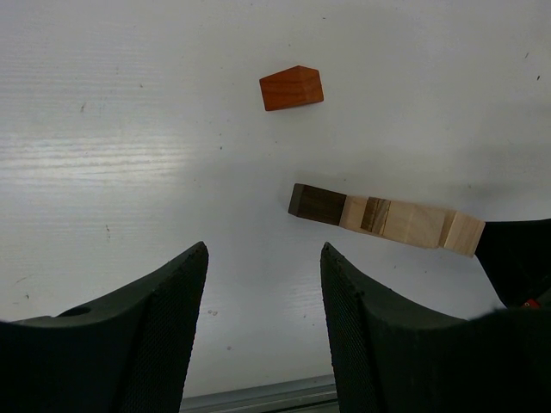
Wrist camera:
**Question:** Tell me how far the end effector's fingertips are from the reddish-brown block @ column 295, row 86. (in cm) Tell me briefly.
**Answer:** Around 19.0 cm to the reddish-brown block @ column 295, row 86.

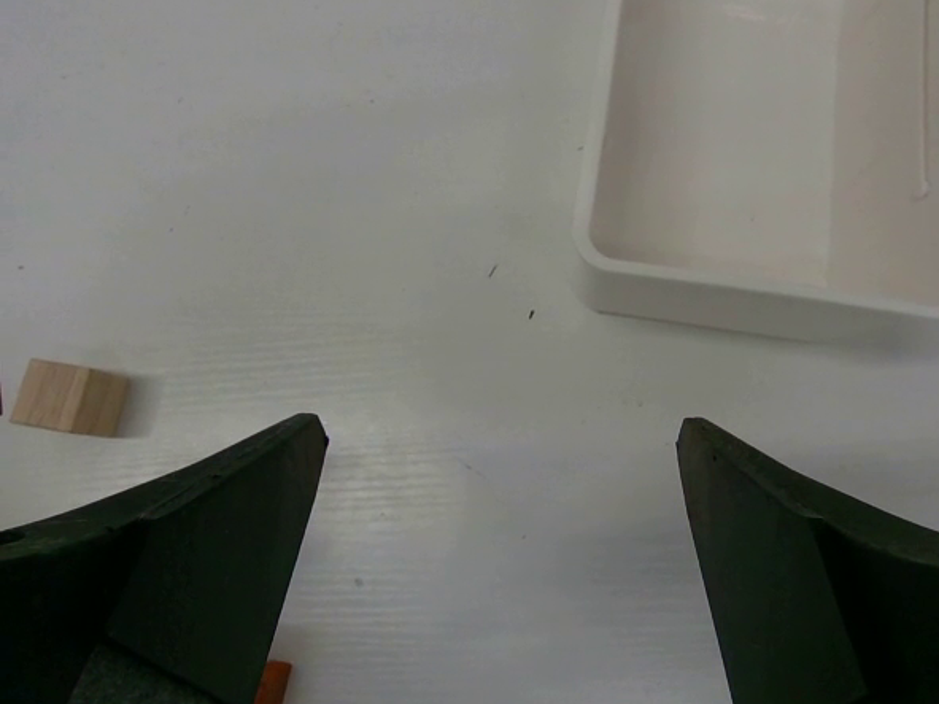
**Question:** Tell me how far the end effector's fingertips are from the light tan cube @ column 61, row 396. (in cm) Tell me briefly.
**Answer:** Around 23.4 cm to the light tan cube @ column 61, row 396.

